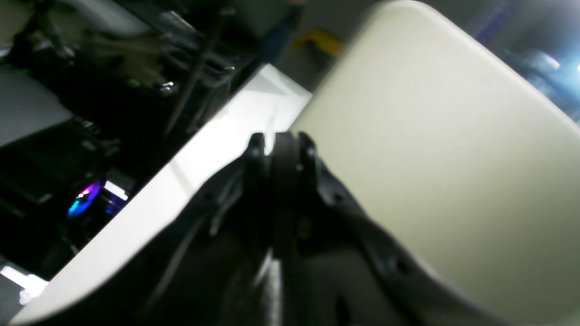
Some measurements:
Give me the range from the camera to point (47, 152). Use cm. 72.3 cm
What depth would a depth sensor at the camera report for point (203, 95) in cm? 76.5 cm
Which is the more distant of point (473, 197) and point (316, 71)? Point (316, 71)
Under 20 cm from the camera, point (409, 28)? Nope
distance camera point (228, 85)
Use cm. 86.6 cm
Distance of point (536, 205) relative to point (47, 152) in cm? 110.2 cm
